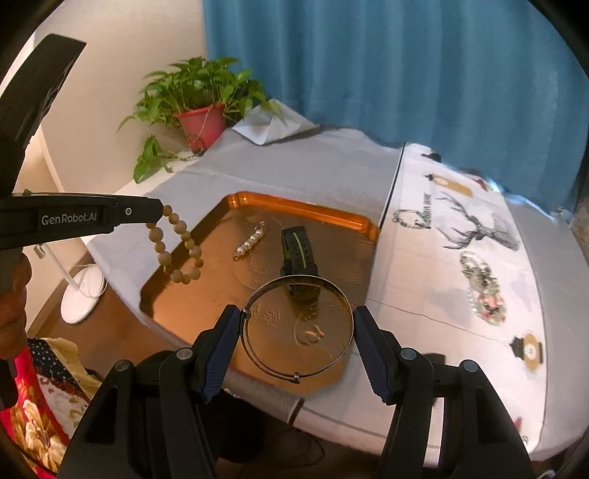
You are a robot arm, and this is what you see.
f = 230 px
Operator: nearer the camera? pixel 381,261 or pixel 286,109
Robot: Pixel 381,261
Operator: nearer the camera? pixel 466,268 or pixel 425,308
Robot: Pixel 425,308
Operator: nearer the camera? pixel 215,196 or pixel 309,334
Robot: Pixel 309,334
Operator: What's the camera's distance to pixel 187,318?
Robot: 22.8 cm
